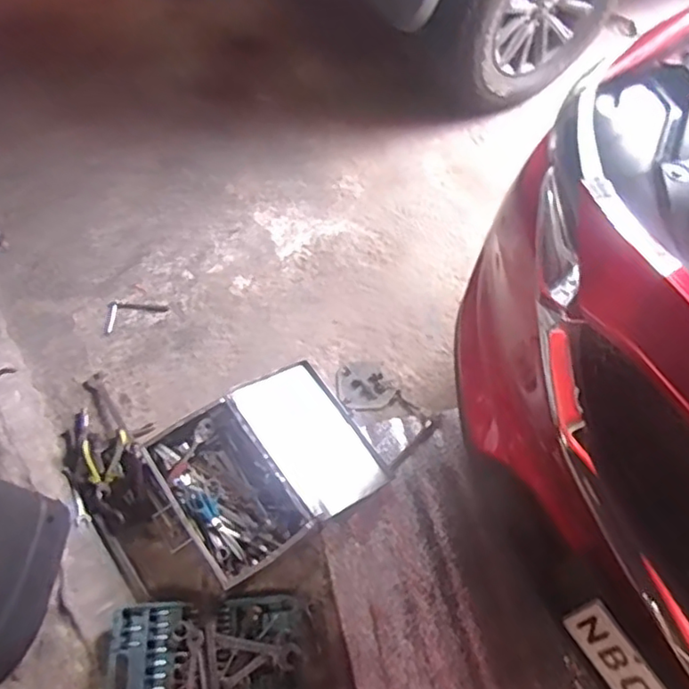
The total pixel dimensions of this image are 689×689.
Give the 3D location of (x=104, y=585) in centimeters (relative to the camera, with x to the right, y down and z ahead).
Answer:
(-53.1, 53.3, 136.1)

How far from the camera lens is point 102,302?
1756 mm

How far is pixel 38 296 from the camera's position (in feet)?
5.774

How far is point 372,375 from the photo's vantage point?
66.71 inches

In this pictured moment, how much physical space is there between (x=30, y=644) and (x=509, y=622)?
1048mm

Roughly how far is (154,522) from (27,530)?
0.278 meters

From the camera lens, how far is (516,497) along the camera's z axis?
153.4 cm

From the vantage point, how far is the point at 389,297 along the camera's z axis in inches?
72.26

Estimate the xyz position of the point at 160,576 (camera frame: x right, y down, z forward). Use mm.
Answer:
(-415, 523, 1388)

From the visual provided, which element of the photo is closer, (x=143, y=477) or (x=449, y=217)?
(x=143, y=477)

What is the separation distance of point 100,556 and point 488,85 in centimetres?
189.8

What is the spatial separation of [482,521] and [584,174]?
95.2 centimetres

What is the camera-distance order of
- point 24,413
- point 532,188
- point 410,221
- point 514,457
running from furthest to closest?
point 410,221
point 24,413
point 514,457
point 532,188

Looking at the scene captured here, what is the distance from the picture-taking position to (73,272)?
6.050ft

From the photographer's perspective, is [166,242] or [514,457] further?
[166,242]

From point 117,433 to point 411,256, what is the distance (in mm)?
1001

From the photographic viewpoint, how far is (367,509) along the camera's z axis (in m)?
1.488

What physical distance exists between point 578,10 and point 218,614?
2.217m

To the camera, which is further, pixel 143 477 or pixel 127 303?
pixel 127 303

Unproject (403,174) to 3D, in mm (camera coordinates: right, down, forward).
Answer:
(204, -584, 2120)

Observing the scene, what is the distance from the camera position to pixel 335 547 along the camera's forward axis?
144.8 centimetres

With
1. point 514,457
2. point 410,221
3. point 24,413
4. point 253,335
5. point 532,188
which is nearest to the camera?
point 532,188

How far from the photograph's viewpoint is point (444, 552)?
1.453 metres
